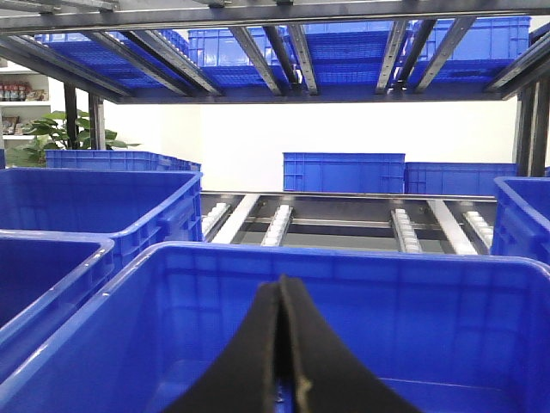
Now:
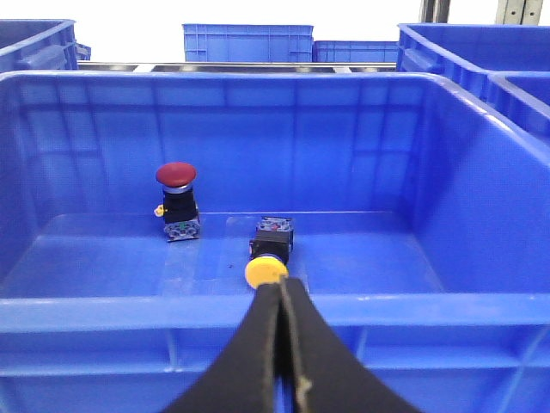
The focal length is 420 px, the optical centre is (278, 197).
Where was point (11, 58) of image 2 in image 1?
[156, 217]
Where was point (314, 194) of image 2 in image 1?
[415, 363]
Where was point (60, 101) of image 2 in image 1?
[195, 267]
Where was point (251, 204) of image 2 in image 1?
hidden
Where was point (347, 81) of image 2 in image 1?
[449, 263]
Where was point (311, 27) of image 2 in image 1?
[403, 155]
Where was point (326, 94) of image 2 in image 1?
[429, 273]
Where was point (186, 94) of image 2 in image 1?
[298, 266]
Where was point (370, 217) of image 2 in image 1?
[476, 394]
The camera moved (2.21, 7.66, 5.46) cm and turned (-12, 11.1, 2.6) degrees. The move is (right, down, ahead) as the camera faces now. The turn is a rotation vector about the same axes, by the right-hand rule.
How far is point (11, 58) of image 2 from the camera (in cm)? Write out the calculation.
In image 1: (156, 217)
Lens distortion: small
Corrected for the turn = (156, 217) rotated by (12, -11.1, -2.6) degrees = (58, 134)
Shift in y = 134 - 58 = 76 px
Pixels from centre = 134 - 197 = -63 px
Depth = (focal length * move down - pixels from centre * move ahead) / shift = (420 * 7.66 - (-63) * 5.46) / 76 = (3217.2 - (-343.98)) / 76 = 3561.18 / 76 = 46.9 cm
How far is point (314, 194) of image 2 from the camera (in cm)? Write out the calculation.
In image 1: (415, 363)
Lens distortion: small
Corrected for the turn = (415, 363) rotated by (12, -11.1, -2.6) degrees = (329, 259)
Shift in y = 259 - 194 = 65 px
Pixels from centre = 259 - 197 = 62 px
Depth = (focal length * move down - pixels from centre * move ahead) / shift = (420 * 7.66 - 62 * 5.46) / 65 = (3217.2 - 338.52) / 65 = 2878.68 / 65 = 44.3 cm
